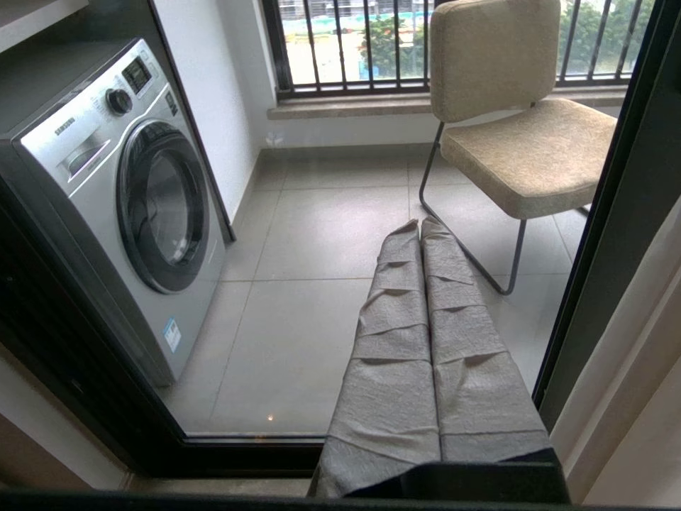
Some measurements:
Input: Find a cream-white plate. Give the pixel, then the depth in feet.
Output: I can't spot any cream-white plate.
